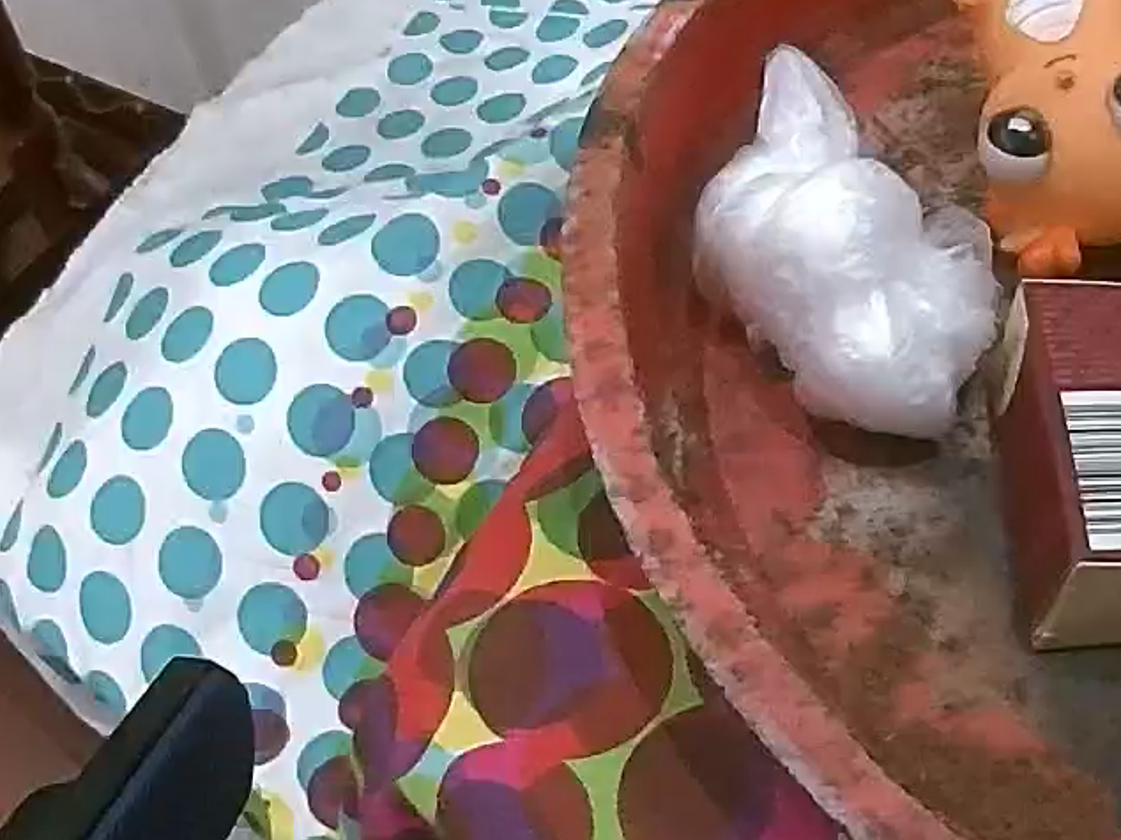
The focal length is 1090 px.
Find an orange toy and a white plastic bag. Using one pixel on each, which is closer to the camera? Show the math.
Orange toy: pixel (1079, 122), depth ≈ 21.7 cm
White plastic bag: pixel (846, 273), depth ≈ 19.5 cm
Depths: 19.5 < 21.7
Answer: white plastic bag
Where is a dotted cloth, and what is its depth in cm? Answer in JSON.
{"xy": [283, 363], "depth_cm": 36.1}
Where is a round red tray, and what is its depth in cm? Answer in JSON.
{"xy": [635, 430], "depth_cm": 16.7}
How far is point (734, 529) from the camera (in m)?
0.199
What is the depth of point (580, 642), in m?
0.185
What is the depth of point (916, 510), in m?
0.201
